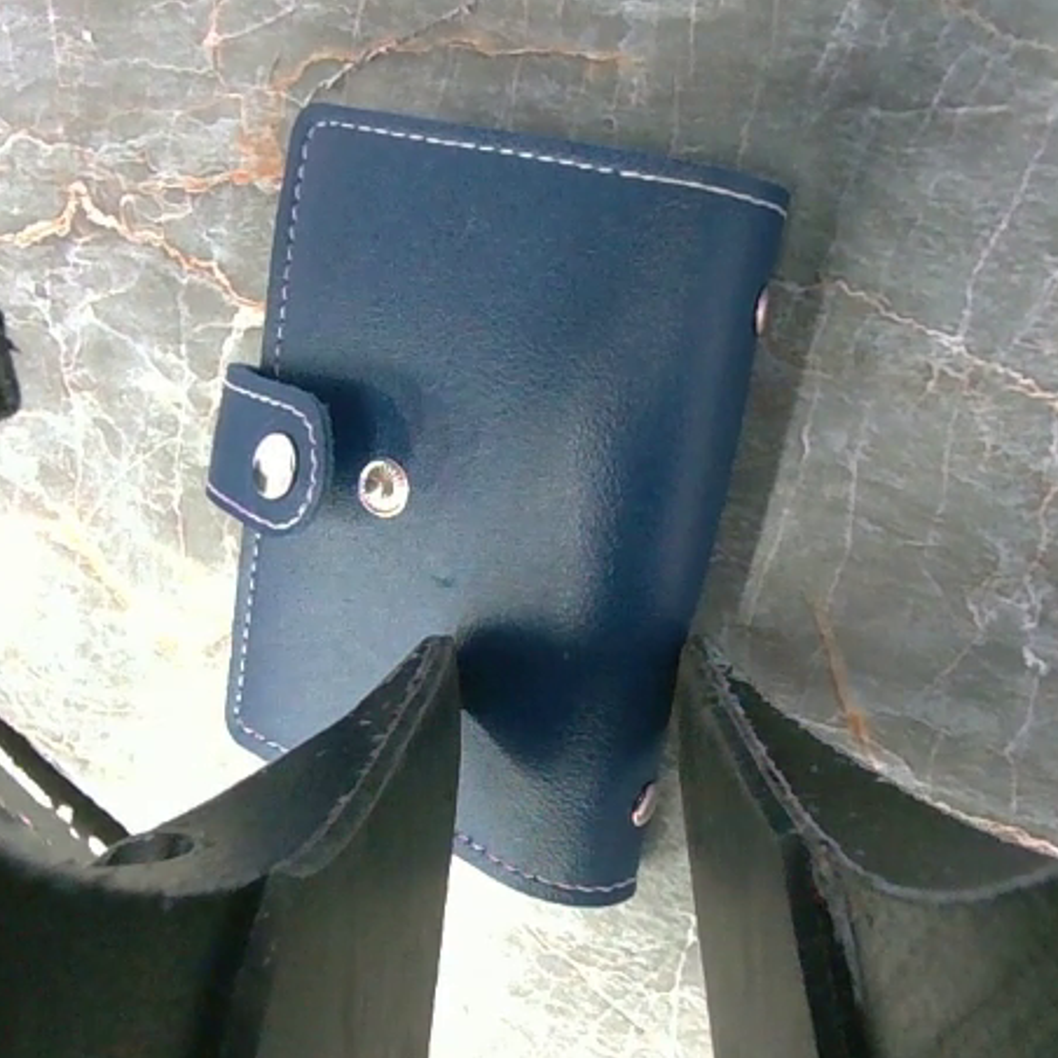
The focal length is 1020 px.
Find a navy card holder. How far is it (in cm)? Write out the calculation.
Pixel: (478, 427)
Endpoints: (215, 437), (710, 552)
Size in pixels = √((710 − 215)² + (552 − 437)²) = 508 px
Physical size ≈ 7.7 cm
Distance from the camera = focal length × physical size / size in pixels = 1020 × 7.7 / 508 = 15.5 cm
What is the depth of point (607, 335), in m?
0.134
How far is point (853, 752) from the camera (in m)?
0.146
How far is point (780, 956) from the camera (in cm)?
7.0
